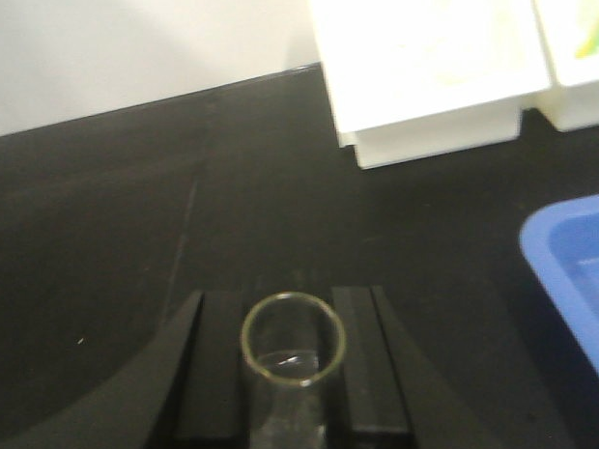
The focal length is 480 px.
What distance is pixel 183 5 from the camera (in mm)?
562

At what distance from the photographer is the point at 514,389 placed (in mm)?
242

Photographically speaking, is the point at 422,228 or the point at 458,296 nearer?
the point at 458,296

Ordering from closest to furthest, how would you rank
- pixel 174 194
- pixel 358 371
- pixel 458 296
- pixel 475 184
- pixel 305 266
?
pixel 358 371 → pixel 458 296 → pixel 305 266 → pixel 475 184 → pixel 174 194

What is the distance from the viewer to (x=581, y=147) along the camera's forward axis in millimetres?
365

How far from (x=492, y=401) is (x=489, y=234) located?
0.118 m

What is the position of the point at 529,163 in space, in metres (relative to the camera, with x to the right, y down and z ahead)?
(0.174, -0.046, 0.365)

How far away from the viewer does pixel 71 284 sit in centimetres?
38.5

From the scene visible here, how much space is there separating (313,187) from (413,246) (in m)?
0.113

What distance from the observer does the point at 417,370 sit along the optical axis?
0.087m

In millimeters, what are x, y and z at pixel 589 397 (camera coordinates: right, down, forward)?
(135, 81, 231)

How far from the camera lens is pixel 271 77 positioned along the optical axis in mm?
612

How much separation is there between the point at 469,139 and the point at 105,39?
18.01 inches

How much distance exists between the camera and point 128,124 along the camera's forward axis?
23.98 inches

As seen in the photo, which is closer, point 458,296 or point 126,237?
point 458,296

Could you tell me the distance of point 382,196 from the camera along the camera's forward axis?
377 millimetres

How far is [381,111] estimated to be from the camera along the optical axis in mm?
350

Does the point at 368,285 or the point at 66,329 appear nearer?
the point at 368,285

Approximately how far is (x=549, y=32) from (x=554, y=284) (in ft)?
0.644

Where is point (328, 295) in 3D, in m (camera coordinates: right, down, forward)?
(0.019, 0.047, 0.316)

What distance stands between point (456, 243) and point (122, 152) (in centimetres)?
39.8

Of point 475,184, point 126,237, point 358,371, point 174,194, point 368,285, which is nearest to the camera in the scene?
point 358,371

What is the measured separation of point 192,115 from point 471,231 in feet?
1.257
